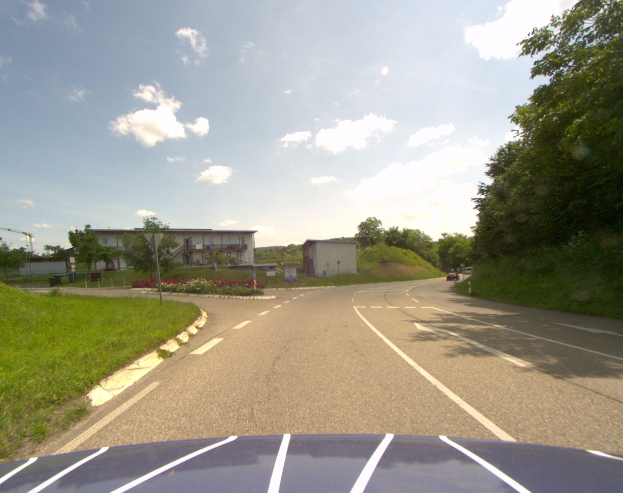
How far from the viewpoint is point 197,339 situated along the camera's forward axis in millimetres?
7620

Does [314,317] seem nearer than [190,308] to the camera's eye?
Yes

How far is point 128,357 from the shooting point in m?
4.81

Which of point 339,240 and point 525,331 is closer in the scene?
point 525,331

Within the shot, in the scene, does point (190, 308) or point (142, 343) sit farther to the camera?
point (190, 308)

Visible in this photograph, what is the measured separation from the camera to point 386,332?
8483 millimetres

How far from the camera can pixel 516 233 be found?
22976mm

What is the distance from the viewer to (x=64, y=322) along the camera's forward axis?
7969 mm

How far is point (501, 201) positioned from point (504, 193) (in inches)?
21.1

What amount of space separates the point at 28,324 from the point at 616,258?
2045 cm

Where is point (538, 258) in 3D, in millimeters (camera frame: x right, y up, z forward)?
(13184, -815, 19082)

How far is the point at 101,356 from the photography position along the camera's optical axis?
487 cm

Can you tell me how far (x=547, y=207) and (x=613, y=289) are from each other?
6403mm

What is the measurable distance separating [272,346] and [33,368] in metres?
4.43

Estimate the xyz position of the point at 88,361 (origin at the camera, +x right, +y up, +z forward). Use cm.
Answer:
(-366, -187, 448)

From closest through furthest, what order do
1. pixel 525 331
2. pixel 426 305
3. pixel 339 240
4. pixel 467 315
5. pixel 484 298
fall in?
pixel 525 331 → pixel 467 315 → pixel 426 305 → pixel 484 298 → pixel 339 240

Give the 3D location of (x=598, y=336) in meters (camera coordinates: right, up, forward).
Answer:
(7.16, -2.31, 8.06)

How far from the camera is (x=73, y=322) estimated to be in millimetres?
8227

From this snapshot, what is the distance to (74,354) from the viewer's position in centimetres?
478

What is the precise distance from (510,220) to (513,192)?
1.79 m

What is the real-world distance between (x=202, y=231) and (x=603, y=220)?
53.2m

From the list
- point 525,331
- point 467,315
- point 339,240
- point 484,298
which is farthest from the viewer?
point 339,240

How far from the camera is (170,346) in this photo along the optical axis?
20.5 feet
